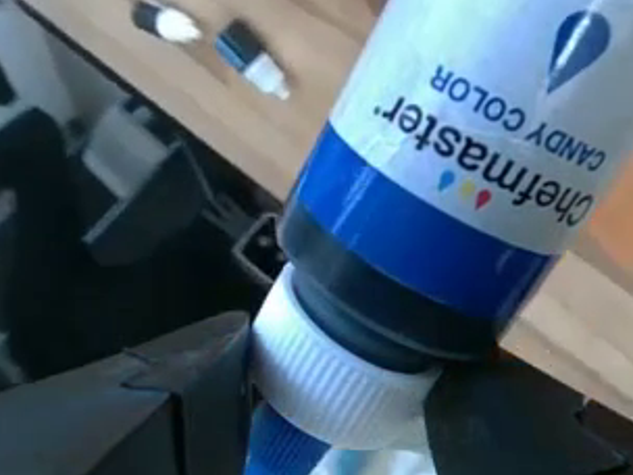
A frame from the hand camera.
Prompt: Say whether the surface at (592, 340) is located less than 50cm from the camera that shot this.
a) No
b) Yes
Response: b) Yes

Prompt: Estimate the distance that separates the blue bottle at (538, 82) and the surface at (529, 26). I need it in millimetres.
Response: 6mm

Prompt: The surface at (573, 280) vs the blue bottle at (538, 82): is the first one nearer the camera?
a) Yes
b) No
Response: b) No

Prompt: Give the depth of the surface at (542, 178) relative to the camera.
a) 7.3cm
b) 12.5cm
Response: a) 7.3cm

